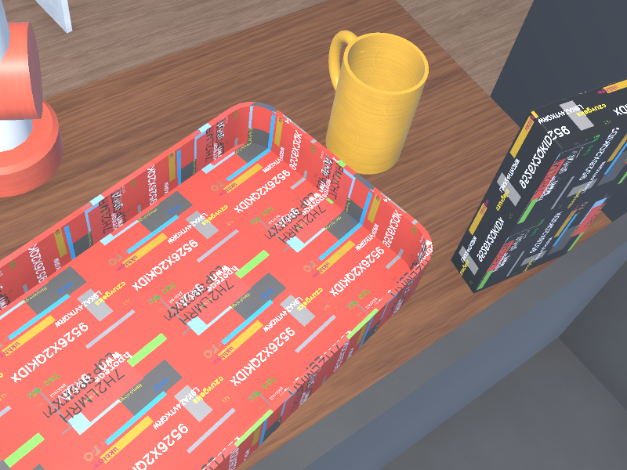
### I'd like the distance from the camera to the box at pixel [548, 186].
Its depth is about 49.9 cm.

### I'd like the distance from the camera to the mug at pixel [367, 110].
Its depth is about 59.7 cm.

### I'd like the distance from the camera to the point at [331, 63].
Its depth is about 66.7 cm.

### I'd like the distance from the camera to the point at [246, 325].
Its depth is about 56.3 cm.

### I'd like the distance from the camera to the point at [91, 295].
Its depth is about 56.0 cm.

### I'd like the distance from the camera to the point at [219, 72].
Its depth is about 70.3 cm.

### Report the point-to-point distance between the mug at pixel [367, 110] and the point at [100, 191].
Estimated: 22.0 cm.

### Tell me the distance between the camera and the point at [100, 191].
About 61.4 cm from the camera.

